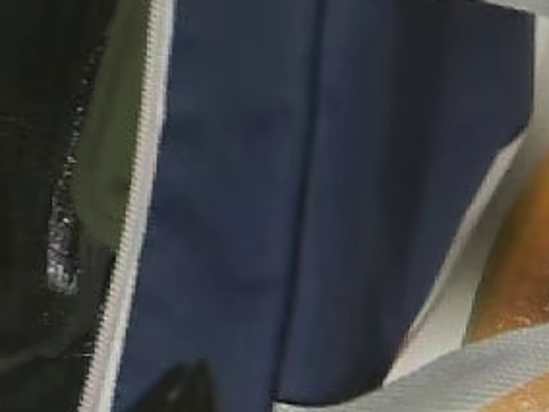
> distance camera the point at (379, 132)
It's roughly 20.3 cm from the lens.
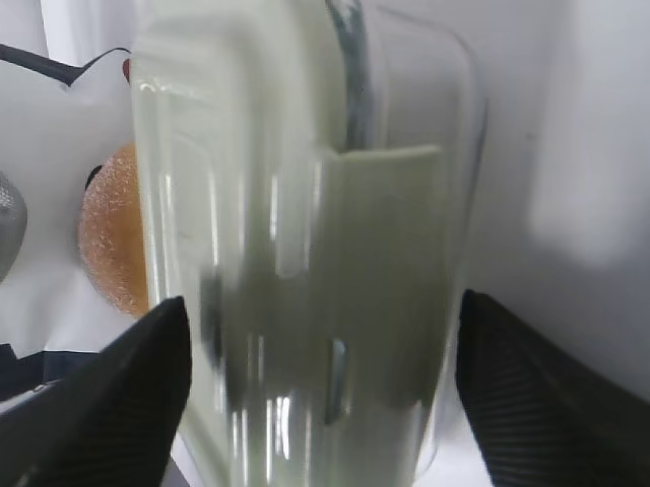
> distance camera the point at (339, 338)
It's roughly 8.5 cm from the lens.
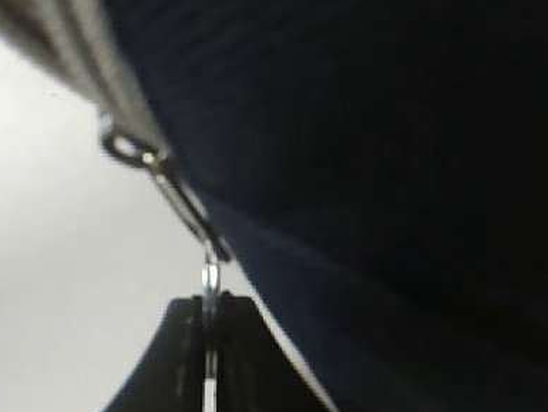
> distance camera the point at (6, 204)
It's roughly 20.1 cm from the lens.
